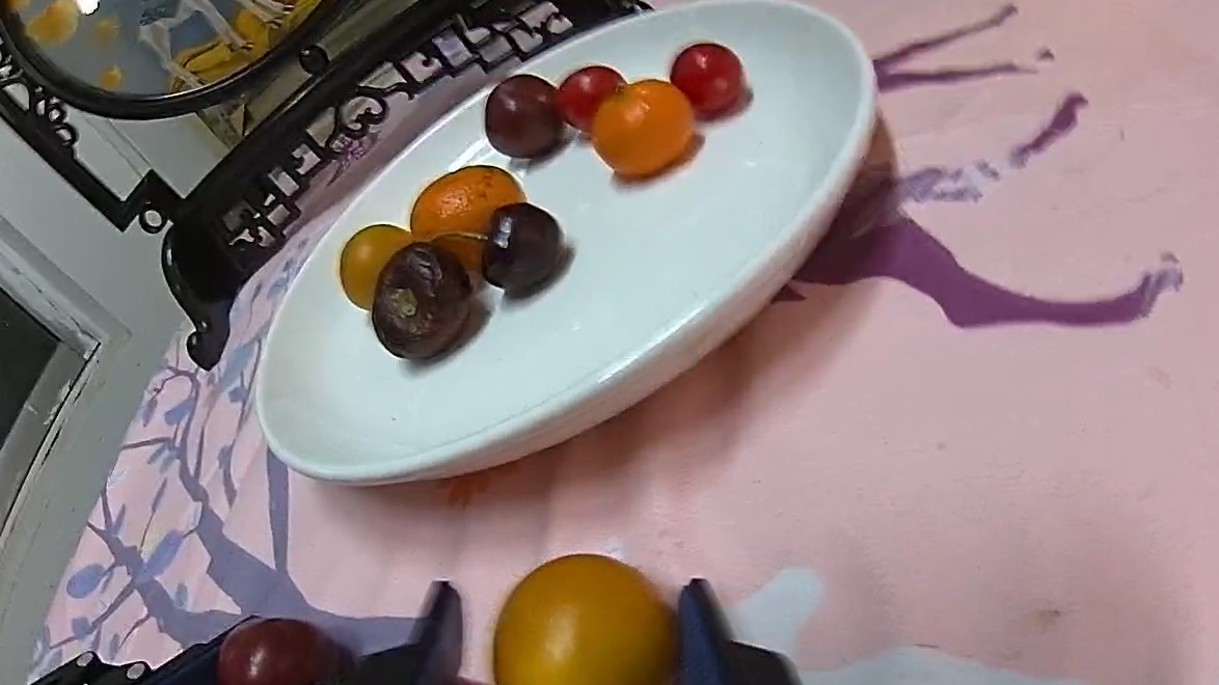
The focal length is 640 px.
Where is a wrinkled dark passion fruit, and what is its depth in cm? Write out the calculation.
Pixel: (423, 296)
Opposite edges: (412, 360), (433, 244)
Size in pixels = sqrt((433 - 412)^2 + (360 - 244)^2) = 118 px
Real size: about 4.0 cm
Depth = focal length * real size / size in pixels = 640 * 4.0 / 118 = 21.7 cm
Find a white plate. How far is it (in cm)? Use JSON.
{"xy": [682, 254], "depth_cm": 18.4}
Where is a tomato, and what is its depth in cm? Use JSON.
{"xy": [705, 72], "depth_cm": 20.2}
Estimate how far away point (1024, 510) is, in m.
0.101
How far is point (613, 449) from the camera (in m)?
0.164
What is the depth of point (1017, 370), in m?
0.116
